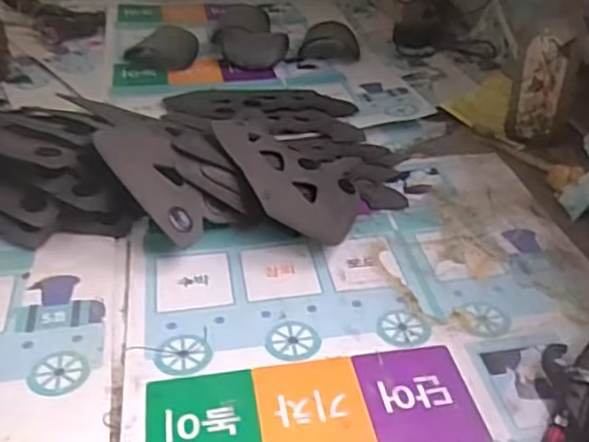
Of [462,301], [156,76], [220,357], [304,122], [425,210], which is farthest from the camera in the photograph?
[156,76]

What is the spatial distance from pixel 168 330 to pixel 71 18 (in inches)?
29.96

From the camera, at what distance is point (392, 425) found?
426mm

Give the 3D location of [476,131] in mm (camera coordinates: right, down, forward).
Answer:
(212, -104, 767)

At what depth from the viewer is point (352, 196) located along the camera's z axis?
2.042 feet

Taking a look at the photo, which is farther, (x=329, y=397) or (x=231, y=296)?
(x=231, y=296)

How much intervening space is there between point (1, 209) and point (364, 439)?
1.208 ft

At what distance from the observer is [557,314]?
515 mm

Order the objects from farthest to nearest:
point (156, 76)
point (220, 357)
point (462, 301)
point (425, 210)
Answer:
1. point (156, 76)
2. point (425, 210)
3. point (462, 301)
4. point (220, 357)

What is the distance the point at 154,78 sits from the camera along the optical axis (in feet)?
2.982

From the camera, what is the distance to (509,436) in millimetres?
421

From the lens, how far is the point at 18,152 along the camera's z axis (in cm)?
55.8

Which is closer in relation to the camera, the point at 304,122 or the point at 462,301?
the point at 462,301

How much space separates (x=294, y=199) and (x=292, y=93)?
29.7 centimetres

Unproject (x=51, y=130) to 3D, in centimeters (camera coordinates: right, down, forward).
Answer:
(-21.5, -7.9, 58.5)

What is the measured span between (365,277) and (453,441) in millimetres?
167

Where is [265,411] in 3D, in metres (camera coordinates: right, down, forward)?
(-0.019, 0.125, 0.435)

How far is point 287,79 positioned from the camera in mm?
910

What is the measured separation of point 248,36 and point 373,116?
25.4 cm

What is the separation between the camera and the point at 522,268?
0.564 m

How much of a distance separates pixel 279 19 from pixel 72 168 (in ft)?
2.097

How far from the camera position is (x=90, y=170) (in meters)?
0.585

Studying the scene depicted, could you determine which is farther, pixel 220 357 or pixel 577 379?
pixel 220 357
